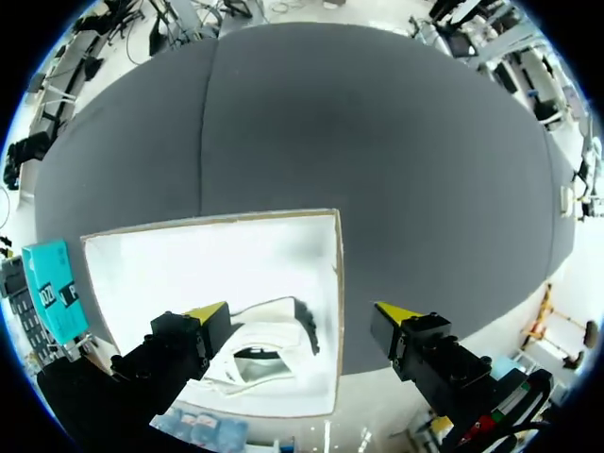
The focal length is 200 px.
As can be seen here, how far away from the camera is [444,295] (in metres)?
0.288

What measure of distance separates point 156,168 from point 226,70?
201 millimetres

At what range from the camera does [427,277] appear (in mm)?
281

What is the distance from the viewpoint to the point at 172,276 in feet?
0.884

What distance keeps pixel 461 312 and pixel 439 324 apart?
38.4 centimetres

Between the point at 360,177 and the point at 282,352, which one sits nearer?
the point at 282,352

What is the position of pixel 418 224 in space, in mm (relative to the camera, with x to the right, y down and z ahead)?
(178, -12, 270)

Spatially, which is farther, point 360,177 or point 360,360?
point 360,360

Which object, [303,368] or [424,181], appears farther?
[424,181]

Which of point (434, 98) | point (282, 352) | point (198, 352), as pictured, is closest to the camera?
point (198, 352)

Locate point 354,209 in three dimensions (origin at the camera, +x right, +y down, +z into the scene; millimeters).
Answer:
(71, -31, 265)

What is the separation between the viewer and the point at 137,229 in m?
0.162

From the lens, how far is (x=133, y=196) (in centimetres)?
25.3

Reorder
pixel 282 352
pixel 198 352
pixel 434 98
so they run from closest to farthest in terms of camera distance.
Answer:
pixel 198 352
pixel 282 352
pixel 434 98

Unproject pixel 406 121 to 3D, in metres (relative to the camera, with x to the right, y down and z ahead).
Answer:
(0.165, -0.176, 0.251)

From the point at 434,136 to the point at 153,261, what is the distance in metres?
0.521

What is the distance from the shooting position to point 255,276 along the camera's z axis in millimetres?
272

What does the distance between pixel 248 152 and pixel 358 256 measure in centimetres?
21.1

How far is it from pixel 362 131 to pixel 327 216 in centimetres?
17.2

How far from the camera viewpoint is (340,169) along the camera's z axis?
25.9 centimetres

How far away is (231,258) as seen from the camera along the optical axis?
267 mm

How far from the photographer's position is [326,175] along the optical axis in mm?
259

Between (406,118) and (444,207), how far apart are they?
157 mm
